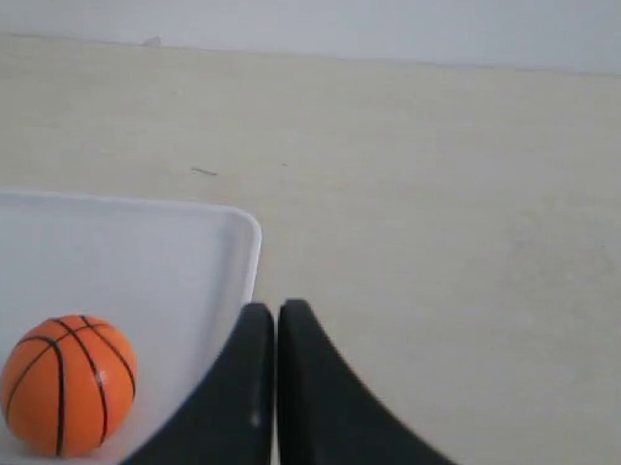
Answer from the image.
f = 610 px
With the ball at pixel (69,384) set to zero depth, point (577,444) sits at 5.6cm.
Of the two, point (375,190) and point (22,307), the farther is point (375,190).
Point (317,202) lies at roughly 44.9cm from the camera.
Point (299,397) lies at roughly 8.5cm from the camera.
The direct distance between point (231,358) and point (317,202) works out to 35.8cm.
Looking through the camera, point (231,358) is about 9.4cm away.
